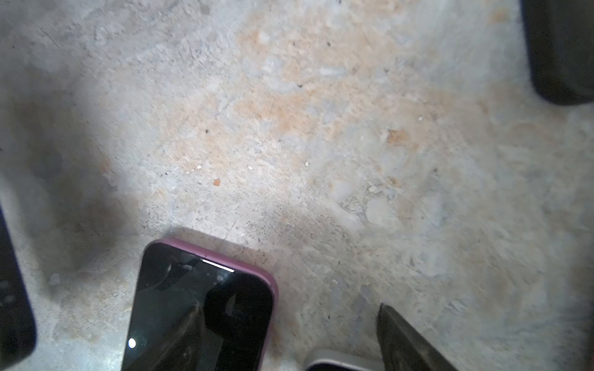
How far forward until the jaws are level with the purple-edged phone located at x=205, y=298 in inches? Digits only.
0.3
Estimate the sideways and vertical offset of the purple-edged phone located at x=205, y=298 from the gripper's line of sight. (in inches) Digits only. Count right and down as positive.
(-1.5, -0.2)
